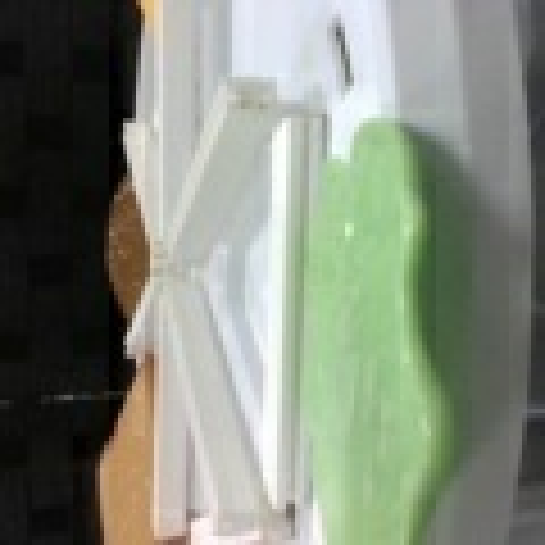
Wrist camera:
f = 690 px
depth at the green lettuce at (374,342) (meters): 0.089
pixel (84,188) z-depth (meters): 0.610
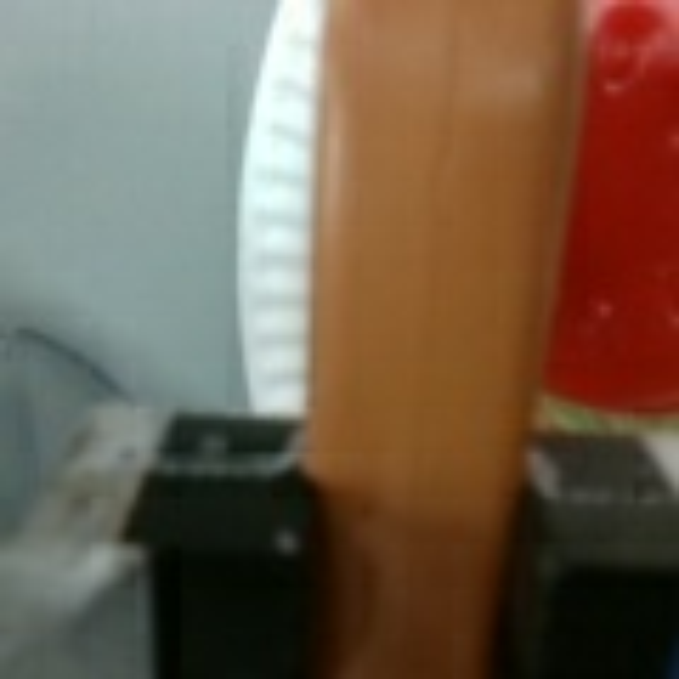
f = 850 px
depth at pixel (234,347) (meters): 0.227
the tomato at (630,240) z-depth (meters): 0.125
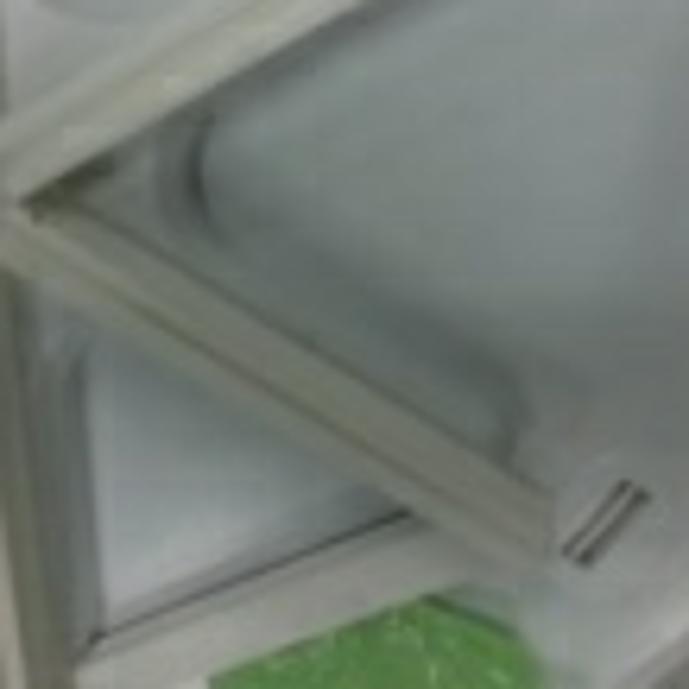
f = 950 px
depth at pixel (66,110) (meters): 0.113
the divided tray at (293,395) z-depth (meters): 0.124
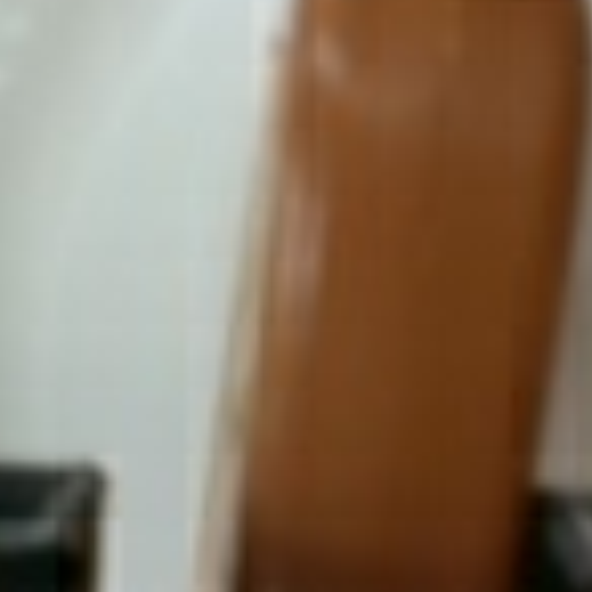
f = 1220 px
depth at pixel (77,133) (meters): 0.159
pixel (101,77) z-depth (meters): 0.156
